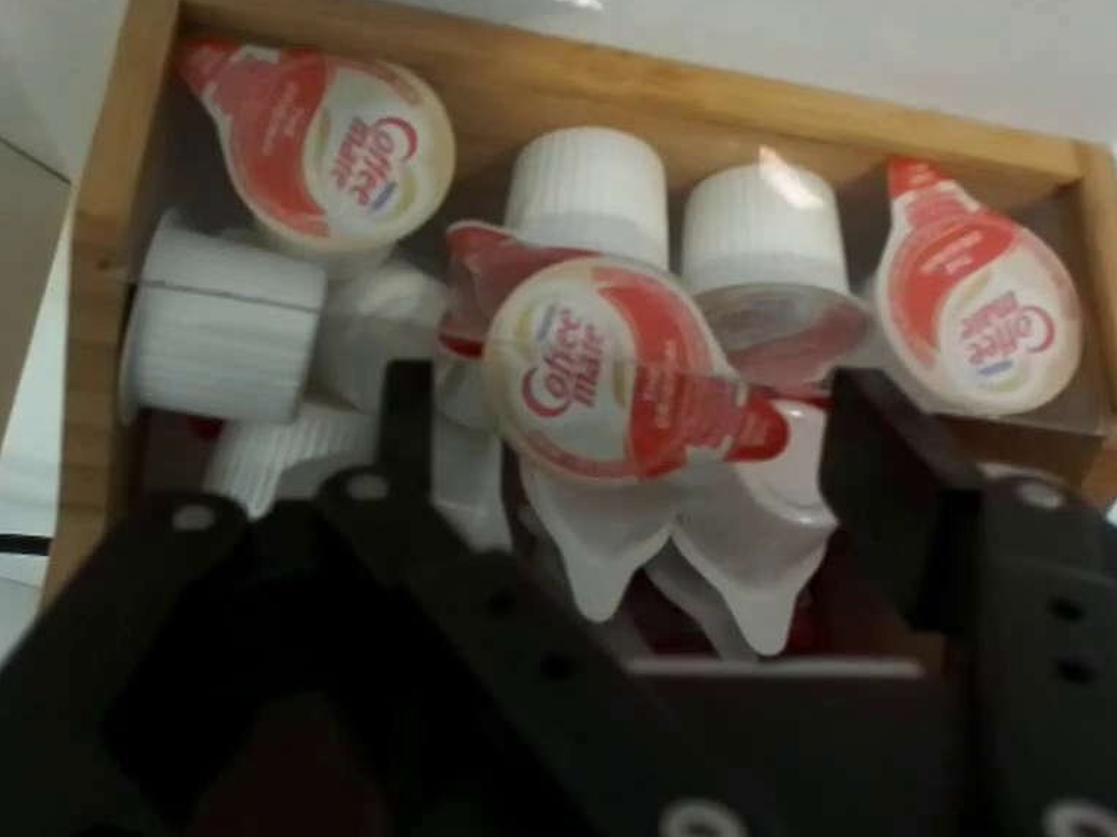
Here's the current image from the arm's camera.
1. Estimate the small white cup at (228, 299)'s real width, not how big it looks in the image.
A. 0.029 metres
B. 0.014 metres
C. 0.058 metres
A.
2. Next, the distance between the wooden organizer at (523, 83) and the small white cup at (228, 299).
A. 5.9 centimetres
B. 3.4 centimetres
A.
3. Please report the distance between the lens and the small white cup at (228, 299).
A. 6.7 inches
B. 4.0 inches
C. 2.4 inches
A.
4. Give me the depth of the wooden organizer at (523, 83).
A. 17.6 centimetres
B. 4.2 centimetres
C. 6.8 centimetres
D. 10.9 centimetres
A.
